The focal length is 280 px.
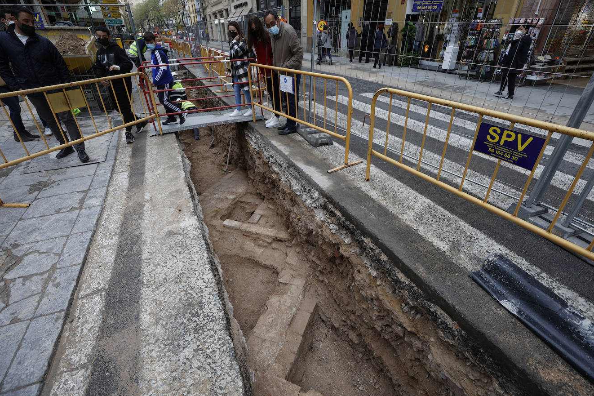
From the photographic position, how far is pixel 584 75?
455 centimetres

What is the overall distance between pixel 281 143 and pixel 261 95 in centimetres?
134

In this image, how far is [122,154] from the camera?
5.04m

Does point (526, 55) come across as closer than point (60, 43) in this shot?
Yes

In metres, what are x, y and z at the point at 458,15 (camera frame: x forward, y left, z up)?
(8.16, -4.83, 5.46)

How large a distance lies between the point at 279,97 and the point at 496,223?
3.86 meters

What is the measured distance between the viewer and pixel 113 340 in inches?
82.6

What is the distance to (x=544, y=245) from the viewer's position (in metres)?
2.52

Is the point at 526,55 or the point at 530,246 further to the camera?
the point at 526,55

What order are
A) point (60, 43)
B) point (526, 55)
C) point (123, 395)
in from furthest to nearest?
point (60, 43)
point (526, 55)
point (123, 395)

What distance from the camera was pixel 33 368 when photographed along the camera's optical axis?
1.95m

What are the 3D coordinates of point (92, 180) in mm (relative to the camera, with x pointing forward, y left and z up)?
(4233, 3105, 275)

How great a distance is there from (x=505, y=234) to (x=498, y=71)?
6.71 m

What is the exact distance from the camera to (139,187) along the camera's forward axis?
4004mm

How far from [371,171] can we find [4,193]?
5166 mm

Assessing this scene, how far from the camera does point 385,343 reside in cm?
263

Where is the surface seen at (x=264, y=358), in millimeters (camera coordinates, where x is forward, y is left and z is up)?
(2596, 300, -1503)

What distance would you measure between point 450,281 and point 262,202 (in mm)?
3565

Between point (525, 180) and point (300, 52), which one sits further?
point (300, 52)

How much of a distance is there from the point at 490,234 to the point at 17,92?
587 centimetres

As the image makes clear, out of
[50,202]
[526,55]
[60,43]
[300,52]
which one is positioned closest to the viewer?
[50,202]

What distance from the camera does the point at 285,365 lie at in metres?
2.61

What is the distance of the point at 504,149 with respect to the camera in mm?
2125
